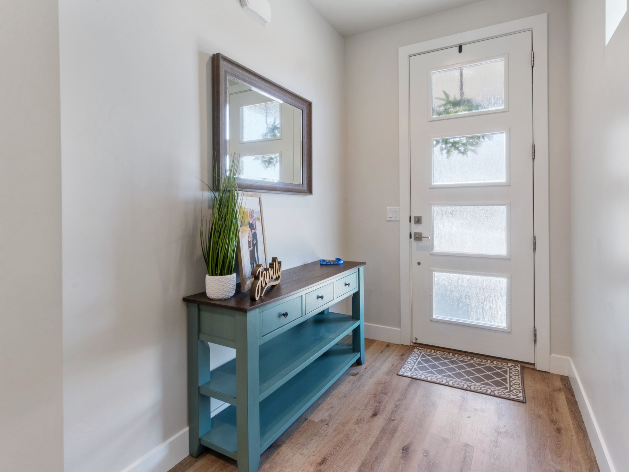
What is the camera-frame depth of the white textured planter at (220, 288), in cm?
140.6
